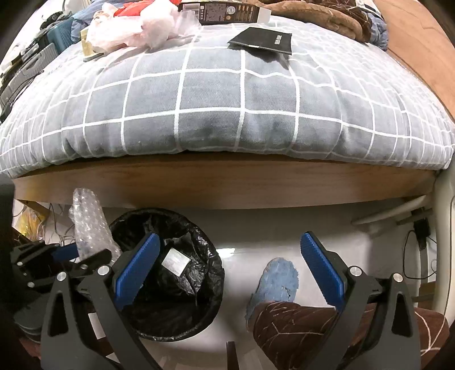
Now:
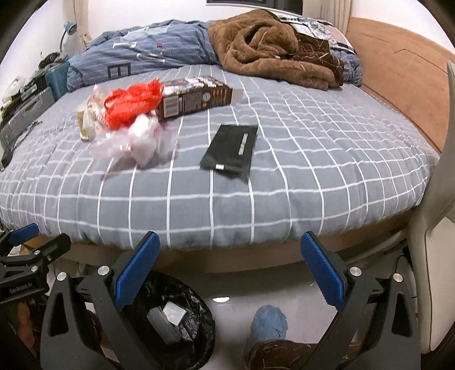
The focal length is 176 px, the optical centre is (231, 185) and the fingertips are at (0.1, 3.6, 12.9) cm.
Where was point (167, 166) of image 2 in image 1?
[184, 47]
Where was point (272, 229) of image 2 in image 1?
[320, 127]
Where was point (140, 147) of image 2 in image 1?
[154, 22]
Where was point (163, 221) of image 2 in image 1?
[171, 100]
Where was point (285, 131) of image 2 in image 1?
[320, 48]
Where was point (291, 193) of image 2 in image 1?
[339, 92]
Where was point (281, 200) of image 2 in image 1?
[329, 94]
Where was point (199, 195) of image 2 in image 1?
[226, 69]
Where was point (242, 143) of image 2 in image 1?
[277, 39]
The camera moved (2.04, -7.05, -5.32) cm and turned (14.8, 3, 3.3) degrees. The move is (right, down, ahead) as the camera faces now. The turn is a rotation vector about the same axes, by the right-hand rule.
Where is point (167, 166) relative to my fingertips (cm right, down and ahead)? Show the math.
Match in image 1: (184, 47)
Lens distortion: too large to triangulate
Depth by eye ~ 20.5 cm
Right of the camera ~ -7.9 cm
Down from the camera ~ -2.4 cm
From the fingertips = (right, down, depth) - fingertips = (-7.9, -2.4, 20.5) - (0.1, 3.6, 12.9) = (-8.0, -6.0, 7.6) cm
If I closed now, would that point be between the fingertips? no
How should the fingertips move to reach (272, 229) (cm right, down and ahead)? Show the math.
Match in image 1: (320, 127)
Lens distortion: too large to triangulate
Depth by eye ~ 20.0 cm
Right of the camera ~ 4.8 cm
Down from the camera ~ 5.2 cm
From the fingertips = (right, down, depth) - fingertips = (4.8, 5.2, 20.0) - (0.1, 3.6, 12.9) = (4.7, 1.6, 7.1) cm
If I closed now, would that point be between the fingertips? no
